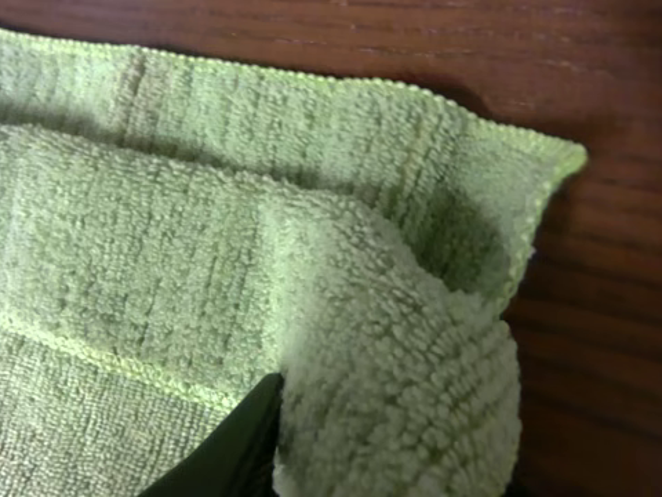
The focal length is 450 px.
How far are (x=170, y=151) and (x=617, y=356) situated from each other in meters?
0.113

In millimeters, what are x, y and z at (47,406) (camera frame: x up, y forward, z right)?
(-40, 115, -72)

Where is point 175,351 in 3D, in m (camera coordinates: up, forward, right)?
(-0.024, 0.104, -0.036)

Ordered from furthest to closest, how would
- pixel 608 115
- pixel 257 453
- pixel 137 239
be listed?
pixel 137 239 → pixel 608 115 → pixel 257 453

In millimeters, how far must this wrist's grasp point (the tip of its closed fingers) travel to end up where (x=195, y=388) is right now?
35

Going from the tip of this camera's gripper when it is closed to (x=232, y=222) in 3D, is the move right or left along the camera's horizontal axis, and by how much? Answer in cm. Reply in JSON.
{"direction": "left", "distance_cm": 2.5}

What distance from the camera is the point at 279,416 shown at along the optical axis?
0.264 feet

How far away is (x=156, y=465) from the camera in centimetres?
10.6

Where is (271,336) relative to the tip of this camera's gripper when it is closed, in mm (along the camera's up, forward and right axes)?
(16, 0, -15)

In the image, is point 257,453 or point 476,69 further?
point 476,69

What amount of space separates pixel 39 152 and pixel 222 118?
50mm

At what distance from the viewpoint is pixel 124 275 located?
0.359ft

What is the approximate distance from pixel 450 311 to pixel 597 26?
0.071 meters

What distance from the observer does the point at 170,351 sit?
0.105 metres

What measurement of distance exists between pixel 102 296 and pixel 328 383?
0.070 meters

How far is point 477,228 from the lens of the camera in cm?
9.1

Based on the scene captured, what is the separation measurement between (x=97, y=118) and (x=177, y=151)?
0.093ft

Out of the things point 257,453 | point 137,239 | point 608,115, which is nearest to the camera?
point 257,453

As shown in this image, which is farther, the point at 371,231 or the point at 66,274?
the point at 66,274

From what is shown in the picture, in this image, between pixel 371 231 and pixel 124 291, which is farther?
pixel 124 291

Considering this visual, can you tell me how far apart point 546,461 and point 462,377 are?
0.042 m

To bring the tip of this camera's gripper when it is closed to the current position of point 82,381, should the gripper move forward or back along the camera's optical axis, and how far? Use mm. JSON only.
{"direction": "forward", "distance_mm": 18}

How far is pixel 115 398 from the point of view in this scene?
0.360ft

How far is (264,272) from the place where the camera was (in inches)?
3.89

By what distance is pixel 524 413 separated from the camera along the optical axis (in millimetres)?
90

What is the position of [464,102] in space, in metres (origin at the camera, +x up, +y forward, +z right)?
(0.032, 0.098, 0.030)

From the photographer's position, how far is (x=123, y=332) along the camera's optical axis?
0.356ft
